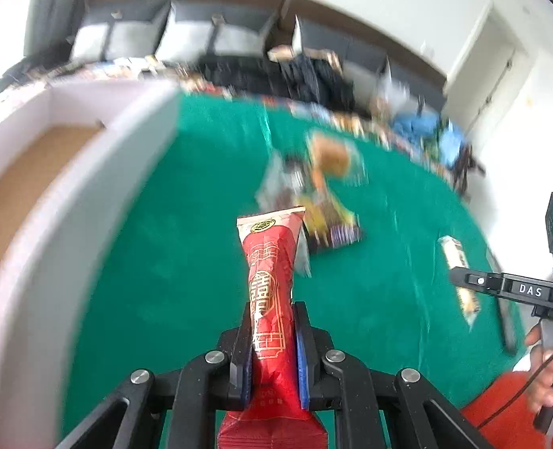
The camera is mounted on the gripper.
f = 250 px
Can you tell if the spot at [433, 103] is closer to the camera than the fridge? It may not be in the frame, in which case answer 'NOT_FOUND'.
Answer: NOT_FOUND
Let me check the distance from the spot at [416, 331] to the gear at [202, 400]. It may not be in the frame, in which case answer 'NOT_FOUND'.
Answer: NOT_FOUND
